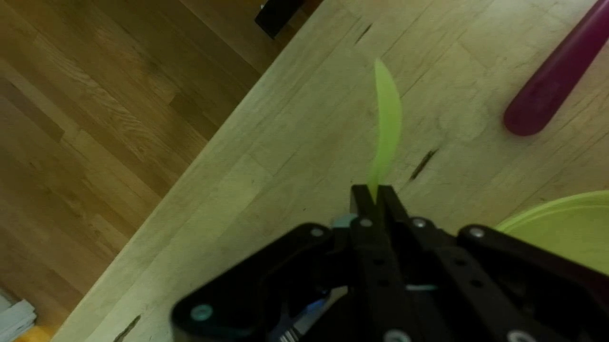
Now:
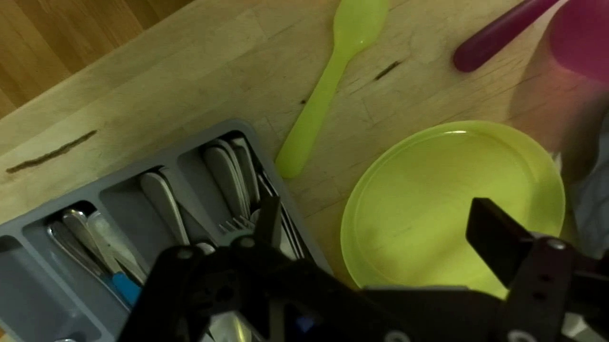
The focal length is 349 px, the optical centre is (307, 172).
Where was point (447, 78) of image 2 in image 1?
[506, 148]
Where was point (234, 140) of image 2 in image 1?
hidden
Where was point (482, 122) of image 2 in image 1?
[585, 186]
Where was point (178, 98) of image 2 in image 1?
[204, 262]
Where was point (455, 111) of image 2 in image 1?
[536, 184]
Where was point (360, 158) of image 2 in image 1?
hidden
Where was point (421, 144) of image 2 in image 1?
hidden
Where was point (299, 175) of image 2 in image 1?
hidden
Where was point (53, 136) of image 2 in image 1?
[106, 328]
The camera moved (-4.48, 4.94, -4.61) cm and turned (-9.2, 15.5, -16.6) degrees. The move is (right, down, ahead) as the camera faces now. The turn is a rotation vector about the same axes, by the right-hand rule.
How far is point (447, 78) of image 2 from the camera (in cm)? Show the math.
In image 1: (506, 148)
Lens distortion: small
Without the rotation = (506, 148) rotated by (9.2, -15.5, 16.6) degrees = (404, 137)
Shift in y = 137 - 78 = 59 px
Pixels from centre = 137 - 172 = -35 px
Depth = (focal length * move down - pixels from centre * move ahead) / shift = (349 * 4.94 - (-35) * (-4.61)) / 59 = (1724.06 - 161.35) / 59 = 1562.71 / 59 = 26.5 cm
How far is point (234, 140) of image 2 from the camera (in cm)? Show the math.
In image 1: hidden, so can't triangulate
Depth by eye: about 25.6 cm
